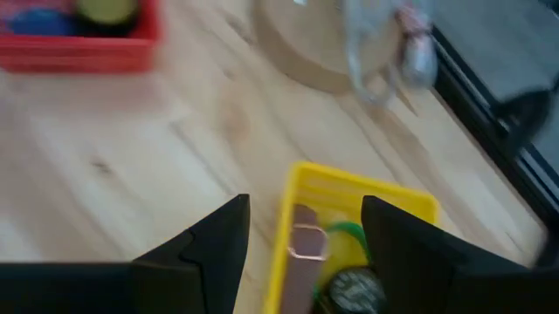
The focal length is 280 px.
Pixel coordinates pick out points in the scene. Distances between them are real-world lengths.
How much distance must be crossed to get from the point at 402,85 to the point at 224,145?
0.197 m

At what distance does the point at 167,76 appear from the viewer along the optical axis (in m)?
0.222

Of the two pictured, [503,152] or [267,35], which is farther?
[503,152]

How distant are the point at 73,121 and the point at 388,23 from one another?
269 millimetres

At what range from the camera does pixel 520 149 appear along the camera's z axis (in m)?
0.286

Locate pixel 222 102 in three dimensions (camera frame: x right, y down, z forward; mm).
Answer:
(-47, -46, 231)

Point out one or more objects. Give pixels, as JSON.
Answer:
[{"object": "yellow basket", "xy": [297, 199]}]

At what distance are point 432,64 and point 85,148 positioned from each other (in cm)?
30.9

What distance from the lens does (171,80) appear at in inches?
8.76

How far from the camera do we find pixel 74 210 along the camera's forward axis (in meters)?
0.182

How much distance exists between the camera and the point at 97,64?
192 millimetres

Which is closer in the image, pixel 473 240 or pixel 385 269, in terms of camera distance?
pixel 385 269

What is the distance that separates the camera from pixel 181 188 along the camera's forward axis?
0.674 feet

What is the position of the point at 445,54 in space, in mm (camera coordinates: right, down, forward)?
(179, -113, 304)

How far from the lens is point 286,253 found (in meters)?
0.165

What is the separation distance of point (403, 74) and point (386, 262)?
26.2cm

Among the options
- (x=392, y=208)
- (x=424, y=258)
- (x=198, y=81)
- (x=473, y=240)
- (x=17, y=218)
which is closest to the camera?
(x=424, y=258)

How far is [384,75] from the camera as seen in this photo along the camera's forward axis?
0.288 m
